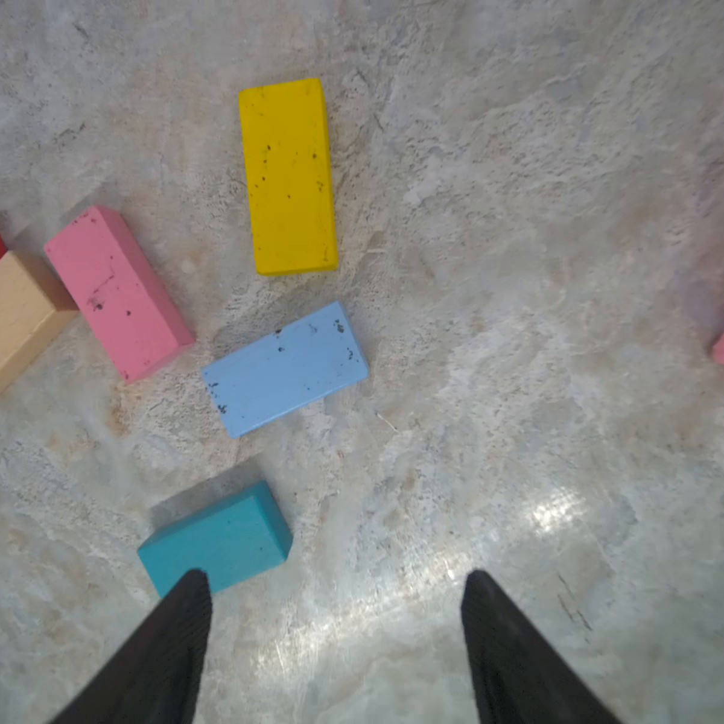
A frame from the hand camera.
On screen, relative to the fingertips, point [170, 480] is higher.
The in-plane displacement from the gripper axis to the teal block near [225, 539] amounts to 4.8 cm to the left and 4.7 cm down.
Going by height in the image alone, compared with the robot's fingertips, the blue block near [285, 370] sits higher.
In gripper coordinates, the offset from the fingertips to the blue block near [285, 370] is 2.2 cm to the left, 1.5 cm up and 7.6 cm forward.
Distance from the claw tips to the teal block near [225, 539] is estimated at 8.8 cm.
